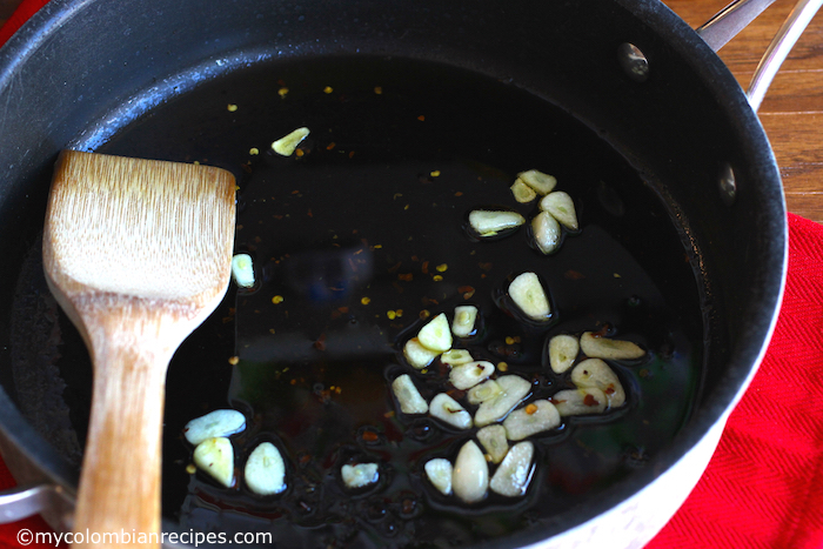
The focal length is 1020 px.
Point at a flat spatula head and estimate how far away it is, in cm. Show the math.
Pixel: (140, 231)
Edge pixels: (46, 219), (232, 242)
Size in pixels = sqrt((232 - 46)^2 + (242 - 219)^2) = 187 px
True size ≈ 6.3 cm
Depth = focal length * true size / size in pixels = 1020 * 6.3 / 187 = 34.4 cm
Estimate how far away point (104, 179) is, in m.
0.353
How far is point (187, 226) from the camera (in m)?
0.348
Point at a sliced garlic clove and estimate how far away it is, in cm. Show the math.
Pixel: (470, 474)
Edge pixels: (470, 441), (470, 502)
Size in pixels = 502 - 441 = 61 px
True size ≈ 1.9 cm
Depth = focal length * true size / size in pixels = 1020 * 1.9 / 61 = 31.8 cm
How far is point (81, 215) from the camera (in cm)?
34.2
